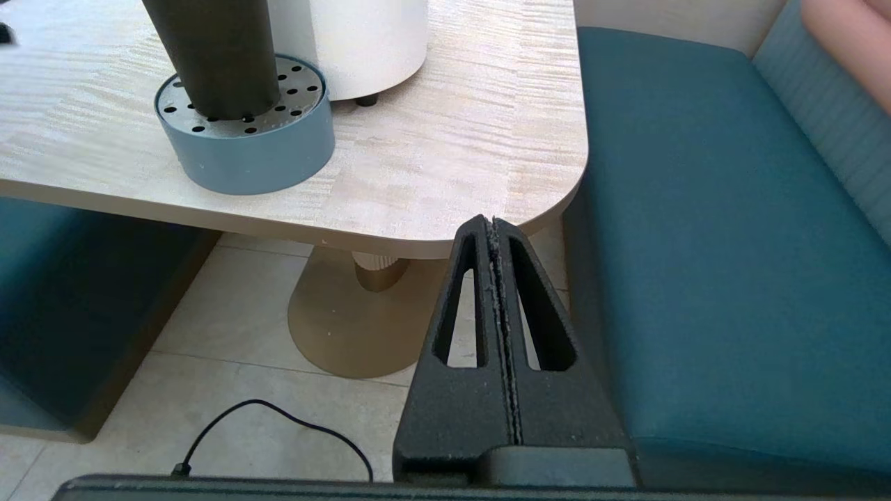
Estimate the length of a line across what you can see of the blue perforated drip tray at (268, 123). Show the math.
Actual size ≈ 11.1 cm
Opposite edges: (171, 144), (331, 111)
Size in pixels = sqrt((331 - 171)^2 + (144 - 111)^2) = 163 px
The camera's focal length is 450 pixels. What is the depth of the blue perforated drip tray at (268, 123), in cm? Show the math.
Distance from the camera = focal length * actual size / size in pixels = 450 * 11.1 / 163 = 30.6 cm
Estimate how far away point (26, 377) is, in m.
0.695
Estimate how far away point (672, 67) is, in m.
1.110
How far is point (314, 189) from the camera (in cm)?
33.0
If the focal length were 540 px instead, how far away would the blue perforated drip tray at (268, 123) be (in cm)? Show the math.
Distance from the camera = focal length * actual size / size in pixels = 540 * 11.1 / 163 = 36.8 cm
